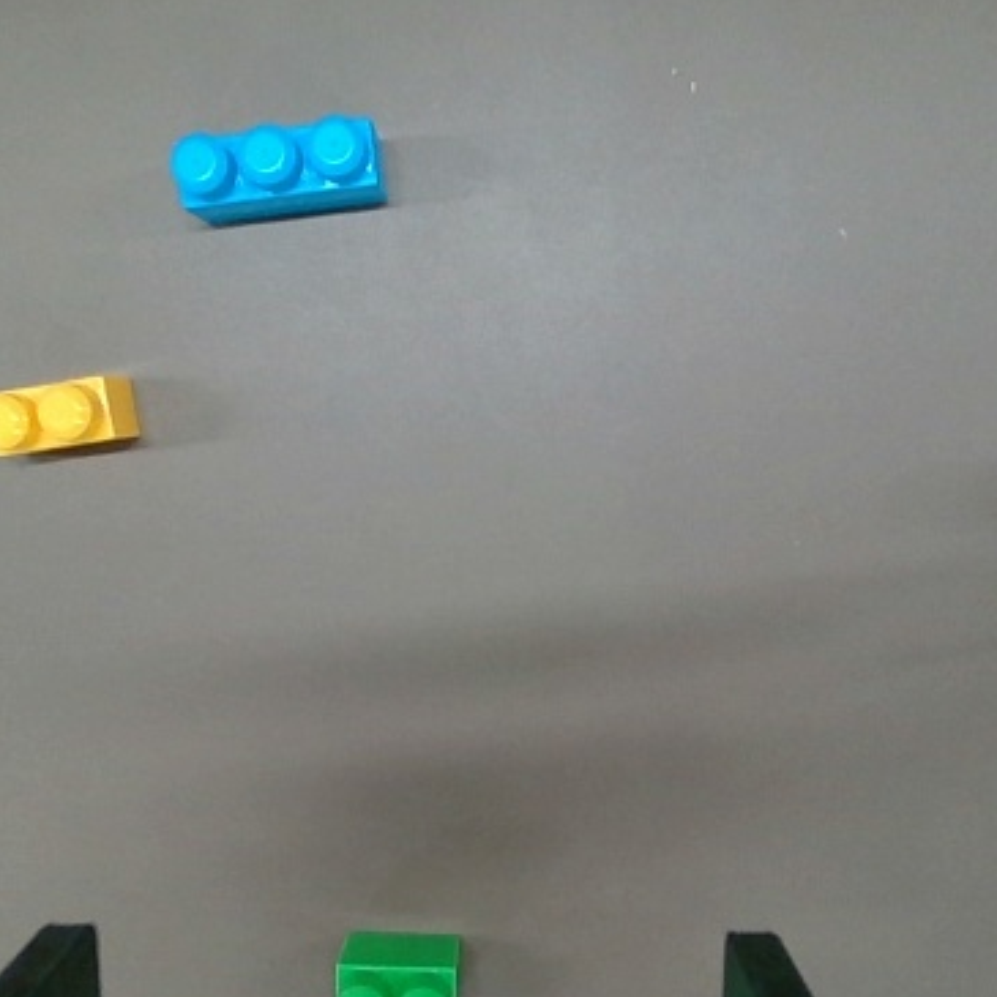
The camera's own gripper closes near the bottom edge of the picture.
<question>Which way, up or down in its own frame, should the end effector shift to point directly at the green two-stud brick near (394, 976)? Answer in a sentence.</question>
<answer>Go down.</answer>
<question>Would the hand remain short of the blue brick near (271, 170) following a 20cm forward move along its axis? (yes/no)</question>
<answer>yes</answer>
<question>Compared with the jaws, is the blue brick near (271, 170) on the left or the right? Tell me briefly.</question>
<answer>Should be left.</answer>
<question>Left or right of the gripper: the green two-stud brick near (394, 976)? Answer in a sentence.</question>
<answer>It's left for the green two-stud brick near (394, 976).</answer>
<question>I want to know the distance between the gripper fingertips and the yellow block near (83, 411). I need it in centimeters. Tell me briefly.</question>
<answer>approx 40.2cm</answer>
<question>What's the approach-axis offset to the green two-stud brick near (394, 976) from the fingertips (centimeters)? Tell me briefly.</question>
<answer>About 36.2cm along the axis.</answer>
